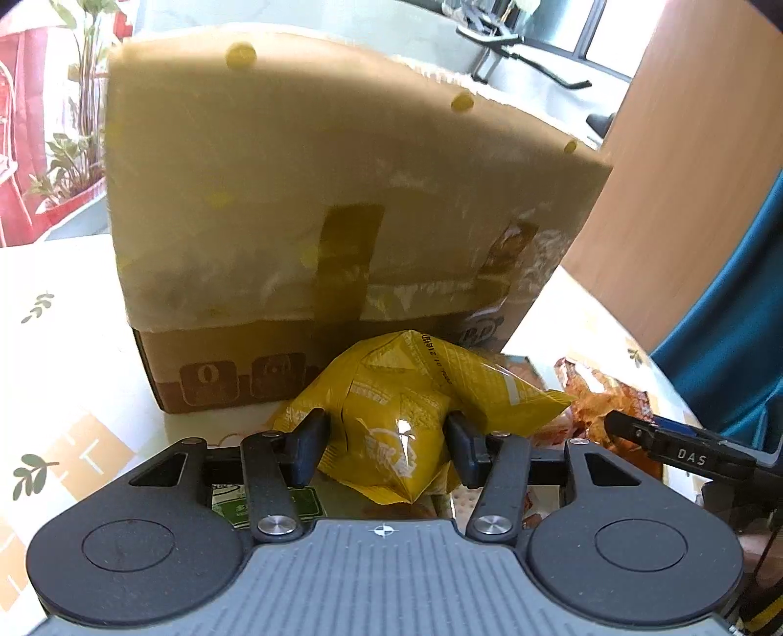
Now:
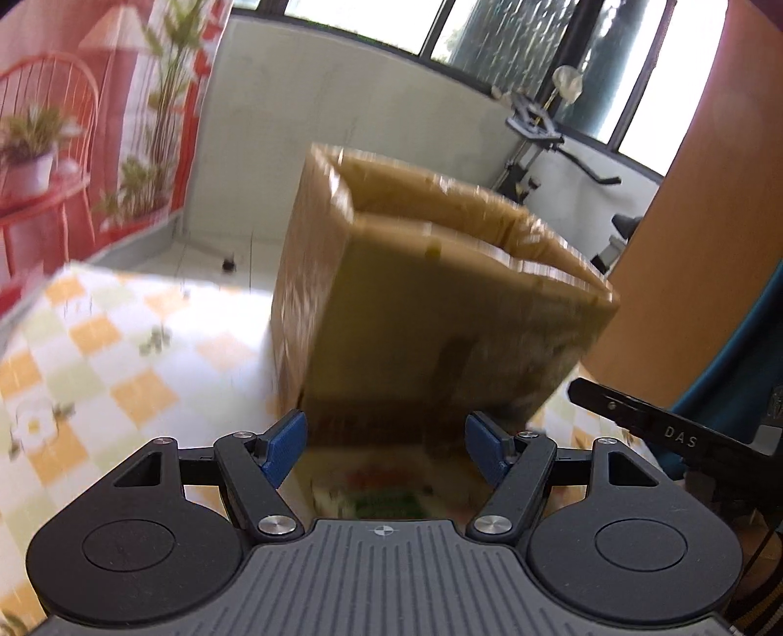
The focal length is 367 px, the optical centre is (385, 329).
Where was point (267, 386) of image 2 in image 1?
hidden
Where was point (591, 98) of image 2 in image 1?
[552, 8]
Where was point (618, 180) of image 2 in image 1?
[588, 83]
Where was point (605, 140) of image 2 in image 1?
[570, 48]
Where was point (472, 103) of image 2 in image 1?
[421, 22]
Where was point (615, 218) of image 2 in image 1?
[590, 118]
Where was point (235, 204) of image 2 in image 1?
hidden
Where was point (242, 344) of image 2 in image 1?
hidden
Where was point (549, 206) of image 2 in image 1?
hidden
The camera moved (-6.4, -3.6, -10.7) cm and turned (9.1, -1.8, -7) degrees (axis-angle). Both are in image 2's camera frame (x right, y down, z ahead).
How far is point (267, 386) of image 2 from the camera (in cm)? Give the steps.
In image 1: hidden, so can't triangulate
Depth ≈ 36.0 cm
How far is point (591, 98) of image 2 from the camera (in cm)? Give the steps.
In image 1: (552, 8)
Lens distortion: too large to triangulate
Depth ≈ 137.3 cm
